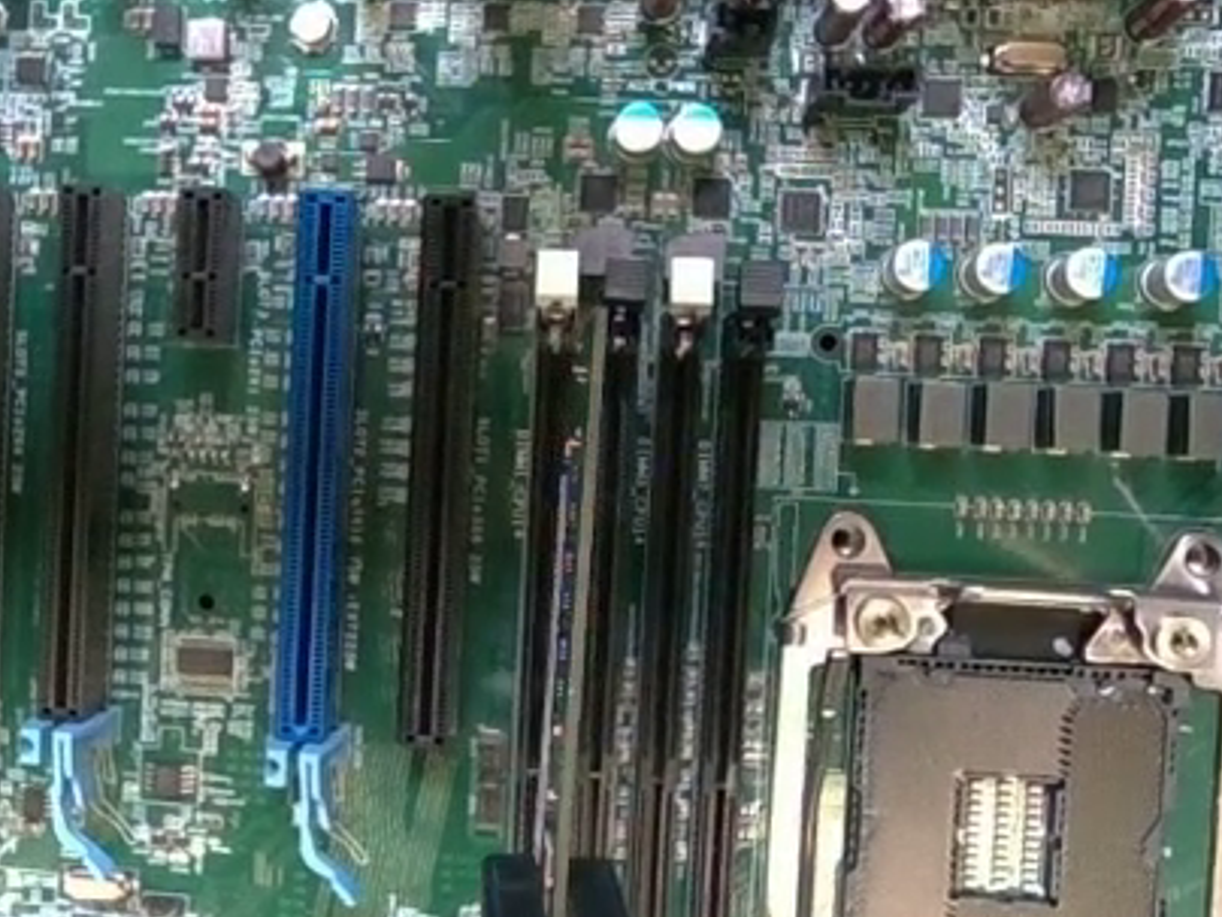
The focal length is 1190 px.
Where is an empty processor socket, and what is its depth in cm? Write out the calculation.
Location: (1002, 827)
Endpoints: (852, 821), (1153, 853)
Size in pixels = sqrt((1153 - 852)**2 + (853 - 821)**2) = 303 px
Actual size ~ 4.9 cm
Depth = focal length * actual size / size in pixels = 1190 * 4.9 / 303 = 19.2 cm
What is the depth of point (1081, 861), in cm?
19.4
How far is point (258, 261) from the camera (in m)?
0.21
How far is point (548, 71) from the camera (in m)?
0.20
